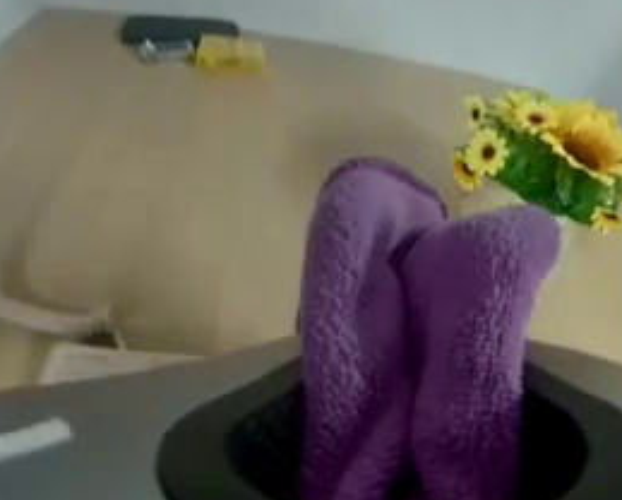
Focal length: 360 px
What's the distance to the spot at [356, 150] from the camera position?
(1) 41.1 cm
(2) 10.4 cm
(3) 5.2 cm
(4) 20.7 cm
1
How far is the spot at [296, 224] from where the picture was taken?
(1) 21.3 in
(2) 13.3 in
2
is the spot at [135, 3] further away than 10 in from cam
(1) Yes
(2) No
1
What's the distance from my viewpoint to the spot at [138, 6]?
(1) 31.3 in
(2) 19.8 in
2
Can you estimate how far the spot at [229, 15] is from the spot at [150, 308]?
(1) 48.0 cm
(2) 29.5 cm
1
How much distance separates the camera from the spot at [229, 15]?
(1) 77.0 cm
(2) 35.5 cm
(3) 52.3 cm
3
